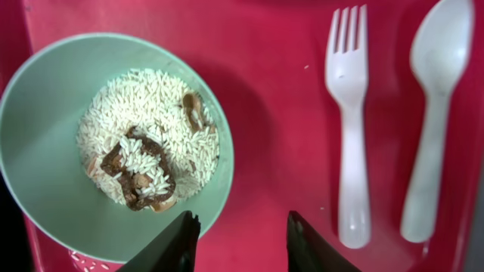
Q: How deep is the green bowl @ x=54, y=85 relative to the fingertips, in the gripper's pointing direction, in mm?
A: 54 mm
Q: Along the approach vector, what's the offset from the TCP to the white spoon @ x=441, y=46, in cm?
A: 8.3 cm
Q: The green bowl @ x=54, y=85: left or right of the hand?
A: Left
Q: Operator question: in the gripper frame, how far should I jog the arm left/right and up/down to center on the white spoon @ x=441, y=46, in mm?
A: Right: 119 mm, then up: 57 mm
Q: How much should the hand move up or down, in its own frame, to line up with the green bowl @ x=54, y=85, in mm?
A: Up: 40 mm
